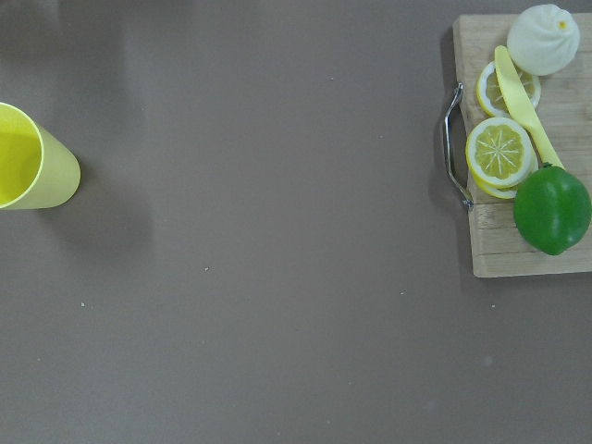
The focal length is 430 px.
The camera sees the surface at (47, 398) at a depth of 35.9 centimeters.
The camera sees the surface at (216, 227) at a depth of 37.7 centimeters.
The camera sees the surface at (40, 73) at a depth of 37.8 centimeters.
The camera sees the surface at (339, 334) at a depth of 37.6 centimeters.
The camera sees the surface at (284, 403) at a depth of 36.9 centimeters.
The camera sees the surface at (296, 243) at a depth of 37.9 centimeters.
